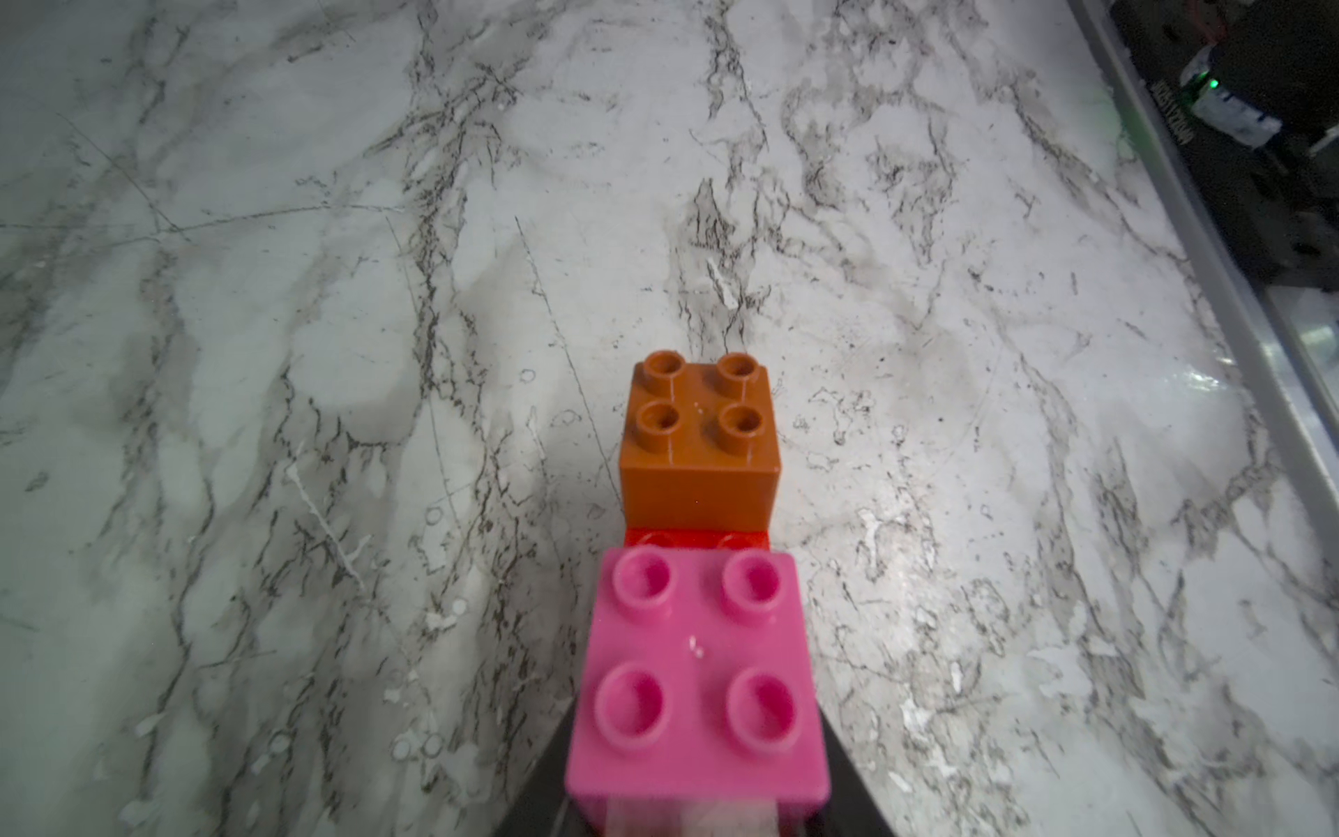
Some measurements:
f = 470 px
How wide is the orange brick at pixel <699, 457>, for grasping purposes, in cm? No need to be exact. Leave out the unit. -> 3
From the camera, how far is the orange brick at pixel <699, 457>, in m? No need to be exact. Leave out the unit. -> 0.09
